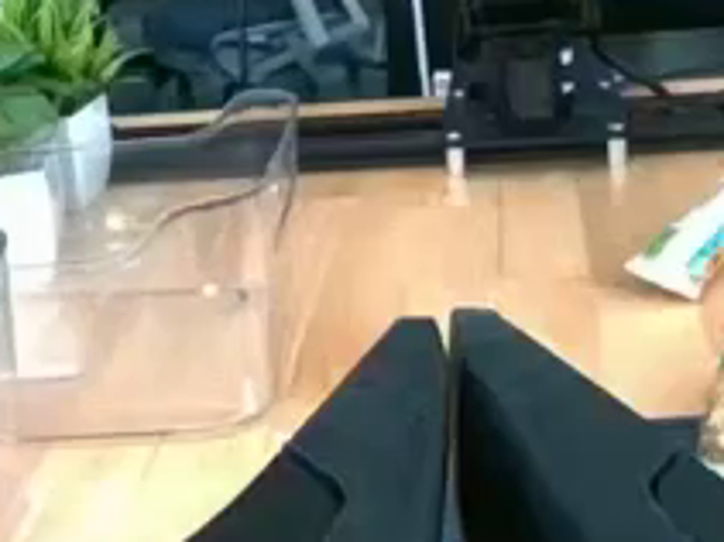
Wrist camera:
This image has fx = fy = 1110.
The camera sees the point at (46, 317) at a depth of 46 centimeters.
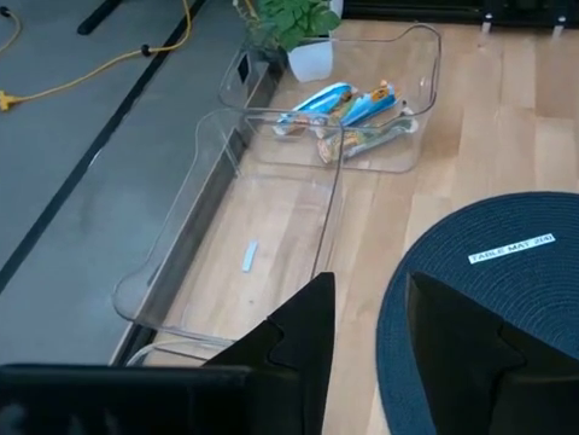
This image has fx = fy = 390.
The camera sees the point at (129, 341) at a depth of 43 centimeters.
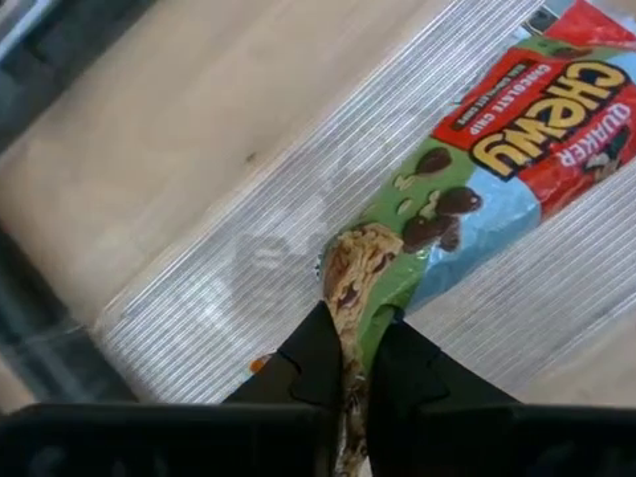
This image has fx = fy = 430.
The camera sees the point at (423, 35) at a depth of 15 centimeters.
